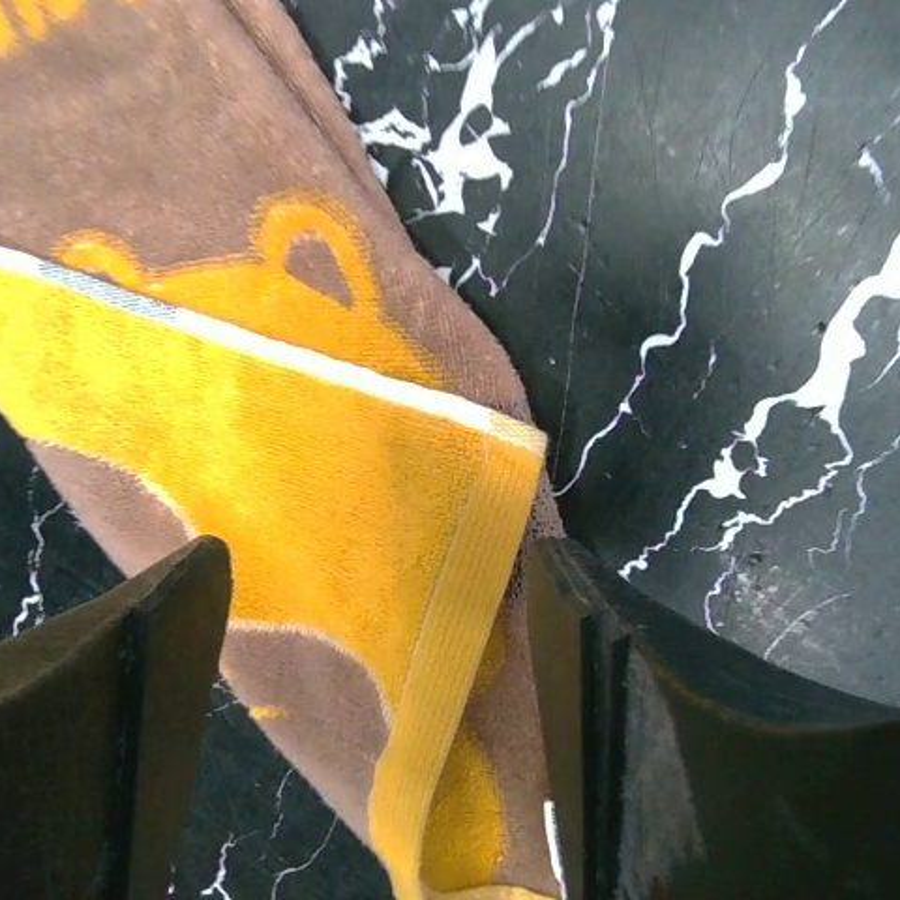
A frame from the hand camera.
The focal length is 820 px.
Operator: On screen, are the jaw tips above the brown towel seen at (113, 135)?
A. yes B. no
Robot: B
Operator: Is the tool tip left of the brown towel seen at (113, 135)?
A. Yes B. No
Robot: B
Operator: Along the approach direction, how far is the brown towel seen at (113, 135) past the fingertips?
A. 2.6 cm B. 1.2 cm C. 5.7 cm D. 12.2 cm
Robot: D
